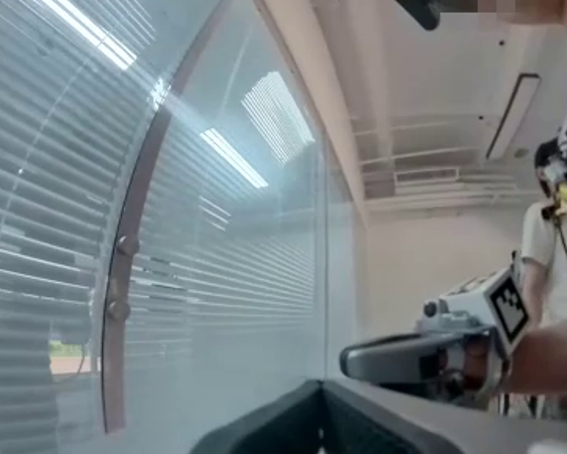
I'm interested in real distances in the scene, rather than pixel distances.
Between the spot at pixel (287, 356) and the spot at pixel (268, 362), the distance is 128 millimeters.
Of the spot at pixel (351, 284) and the spot at pixel (268, 362), the camera is closer to the spot at pixel (268, 362).
The spot at pixel (190, 238) sits 470 millimeters from the camera.
The camera sees the spot at pixel (287, 356) at a depth of 739 millimeters.
The spot at pixel (243, 351) sits 549 millimeters from the camera.
The depth of the spot at pixel (143, 107) is 396 millimeters.
The distance of the spot at pixel (351, 284) from the spot at pixel (243, 351) is about 1461 millimeters.
The depth of the spot at pixel (475, 270) is 2473 millimeters.
